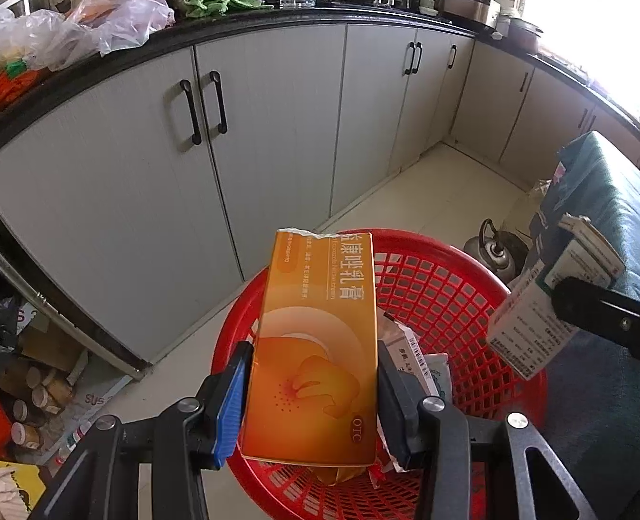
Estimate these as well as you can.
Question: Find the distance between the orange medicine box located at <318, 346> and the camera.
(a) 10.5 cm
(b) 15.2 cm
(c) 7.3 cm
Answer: (a) 10.5 cm

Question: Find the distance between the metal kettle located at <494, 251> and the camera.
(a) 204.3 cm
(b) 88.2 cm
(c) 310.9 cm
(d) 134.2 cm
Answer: (b) 88.2 cm

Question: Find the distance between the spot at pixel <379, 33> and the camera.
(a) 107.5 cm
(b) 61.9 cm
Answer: (b) 61.9 cm

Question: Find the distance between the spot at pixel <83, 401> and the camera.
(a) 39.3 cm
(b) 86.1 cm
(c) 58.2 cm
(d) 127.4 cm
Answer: (c) 58.2 cm

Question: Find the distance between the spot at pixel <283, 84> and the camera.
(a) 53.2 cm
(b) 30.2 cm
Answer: (a) 53.2 cm

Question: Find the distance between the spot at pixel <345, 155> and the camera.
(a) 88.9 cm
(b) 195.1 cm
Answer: (a) 88.9 cm

